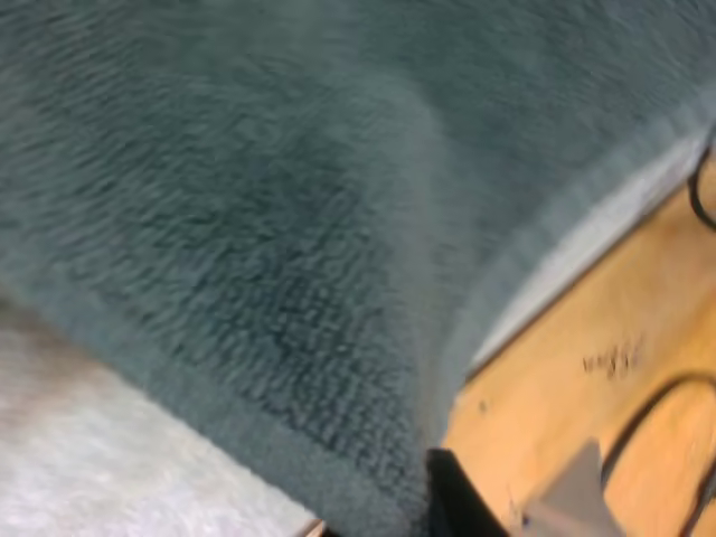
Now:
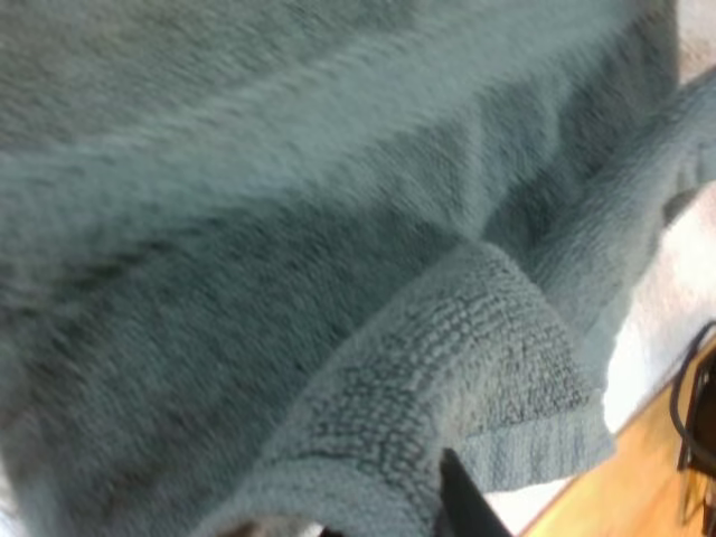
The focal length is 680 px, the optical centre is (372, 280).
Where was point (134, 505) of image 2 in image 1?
out of view
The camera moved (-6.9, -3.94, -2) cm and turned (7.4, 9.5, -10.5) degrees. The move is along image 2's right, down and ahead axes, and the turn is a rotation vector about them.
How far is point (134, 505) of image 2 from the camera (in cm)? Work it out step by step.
Match in image 1: out of view, so can't triangulate
Depth by eye ~ 11.3 cm
